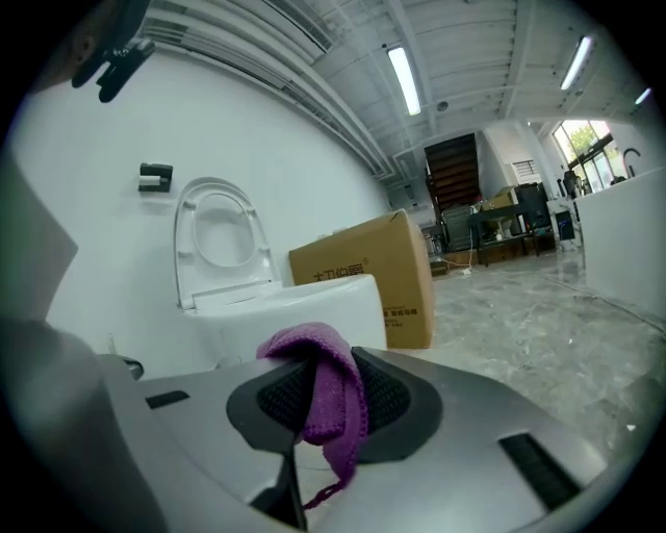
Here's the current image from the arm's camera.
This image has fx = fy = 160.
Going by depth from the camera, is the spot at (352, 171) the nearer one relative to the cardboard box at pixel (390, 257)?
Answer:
nope
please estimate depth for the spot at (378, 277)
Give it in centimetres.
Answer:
71.7
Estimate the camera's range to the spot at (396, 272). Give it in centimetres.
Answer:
66.9
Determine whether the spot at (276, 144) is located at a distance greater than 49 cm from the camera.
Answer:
yep
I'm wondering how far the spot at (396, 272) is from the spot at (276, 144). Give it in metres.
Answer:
1.463
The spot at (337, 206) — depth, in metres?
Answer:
1.755
